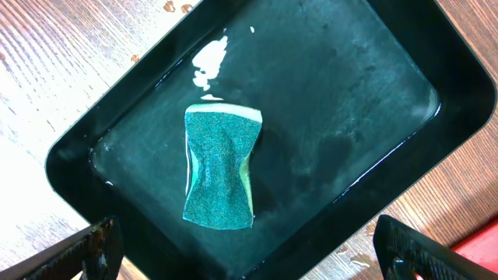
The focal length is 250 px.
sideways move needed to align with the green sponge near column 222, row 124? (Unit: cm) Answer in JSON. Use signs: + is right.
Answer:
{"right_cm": -1.8}
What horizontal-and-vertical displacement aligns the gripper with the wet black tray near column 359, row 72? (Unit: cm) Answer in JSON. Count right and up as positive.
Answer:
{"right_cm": 8.9, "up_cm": 3.2}
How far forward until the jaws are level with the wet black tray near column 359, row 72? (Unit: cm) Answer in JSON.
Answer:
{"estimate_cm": 13.7}
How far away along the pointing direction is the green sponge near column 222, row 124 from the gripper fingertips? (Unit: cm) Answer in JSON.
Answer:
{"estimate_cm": 8.7}
